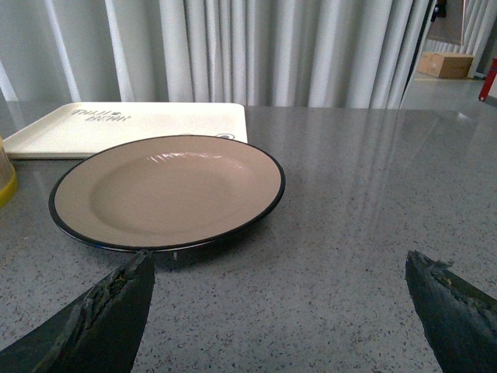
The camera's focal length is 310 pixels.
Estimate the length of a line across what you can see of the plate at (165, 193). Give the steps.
Actual size ≈ 21.1 cm
Edge pixels: (49, 206), (284, 180)
Apparent size = √((284 − 49)² + (206 − 180)²) = 236 px
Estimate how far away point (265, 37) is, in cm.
67.0
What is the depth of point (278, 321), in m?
0.224
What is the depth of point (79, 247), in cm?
28.9
